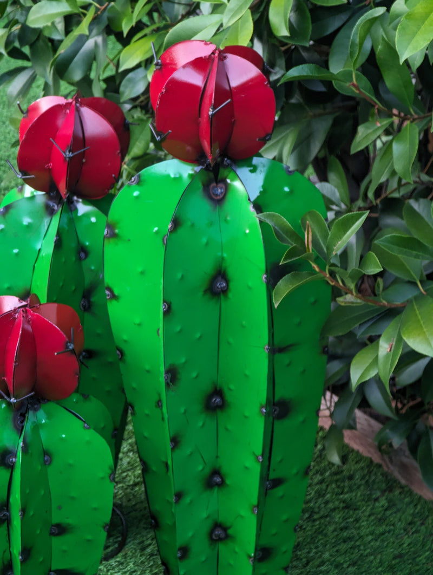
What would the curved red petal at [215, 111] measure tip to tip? Around 12.7 centimetres
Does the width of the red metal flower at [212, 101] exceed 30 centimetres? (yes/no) No
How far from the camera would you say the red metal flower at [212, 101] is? Around 114.4 centimetres
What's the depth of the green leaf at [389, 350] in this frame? Around 119.2 centimetres
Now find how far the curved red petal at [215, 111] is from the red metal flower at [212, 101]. Around 1.2 centimetres
